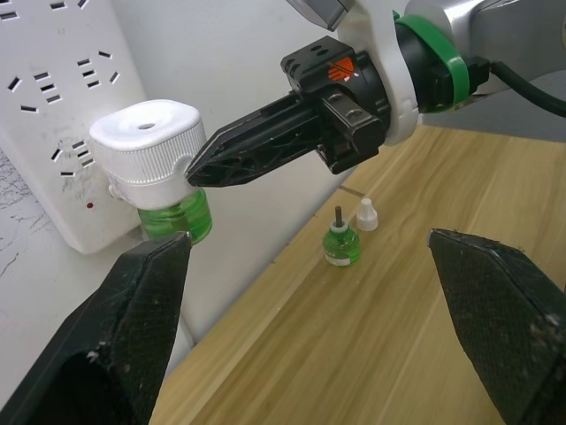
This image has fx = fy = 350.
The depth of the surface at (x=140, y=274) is 0.07 m.
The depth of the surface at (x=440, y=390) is 0.30 m.
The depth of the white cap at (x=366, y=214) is 0.45 m.
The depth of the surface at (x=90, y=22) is 0.19 m.
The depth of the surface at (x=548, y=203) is 0.43 m.
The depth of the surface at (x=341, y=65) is 0.17 m.
